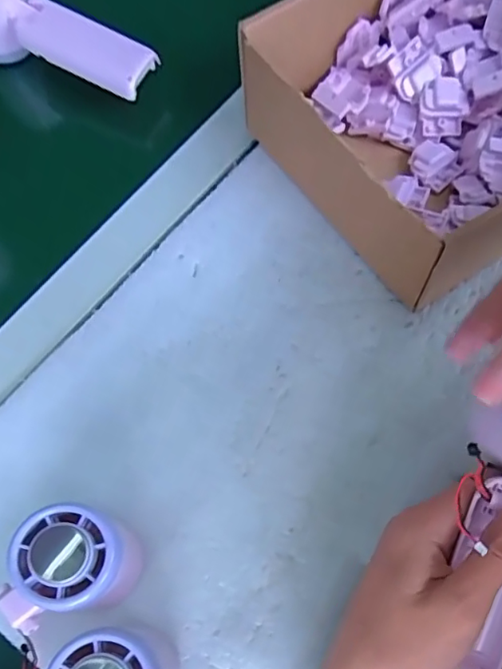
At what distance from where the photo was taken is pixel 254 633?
27.7cm

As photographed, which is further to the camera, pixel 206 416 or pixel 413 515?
pixel 206 416

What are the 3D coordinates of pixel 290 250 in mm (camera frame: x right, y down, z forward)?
(32, -51, 405)

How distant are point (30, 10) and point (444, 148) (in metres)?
0.33

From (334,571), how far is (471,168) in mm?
313

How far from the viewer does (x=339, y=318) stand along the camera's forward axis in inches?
14.89

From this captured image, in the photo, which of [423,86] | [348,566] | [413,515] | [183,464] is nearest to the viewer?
[413,515]

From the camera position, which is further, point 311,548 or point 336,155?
point 336,155

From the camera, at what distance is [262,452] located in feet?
1.10

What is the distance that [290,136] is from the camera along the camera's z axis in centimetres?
41.1

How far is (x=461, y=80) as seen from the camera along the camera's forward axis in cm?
44.3

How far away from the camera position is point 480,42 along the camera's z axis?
0.44 m

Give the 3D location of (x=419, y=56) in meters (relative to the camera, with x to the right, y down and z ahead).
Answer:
(0.127, -0.189, 0.440)

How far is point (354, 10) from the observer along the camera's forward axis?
455 mm

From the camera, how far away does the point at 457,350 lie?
23.1 centimetres

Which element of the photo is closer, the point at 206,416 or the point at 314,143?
the point at 206,416

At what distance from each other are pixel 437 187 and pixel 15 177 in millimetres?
434

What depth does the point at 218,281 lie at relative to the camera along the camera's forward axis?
39.9 centimetres

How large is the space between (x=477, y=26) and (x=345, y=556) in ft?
1.30

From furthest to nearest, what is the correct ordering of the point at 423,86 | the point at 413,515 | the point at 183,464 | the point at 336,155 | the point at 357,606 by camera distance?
the point at 423,86, the point at 336,155, the point at 183,464, the point at 413,515, the point at 357,606

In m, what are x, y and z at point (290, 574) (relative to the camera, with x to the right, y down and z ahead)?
(0.024, 0.147, 0.292)

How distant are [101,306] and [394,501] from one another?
0.24 metres

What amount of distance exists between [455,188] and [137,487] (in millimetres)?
309
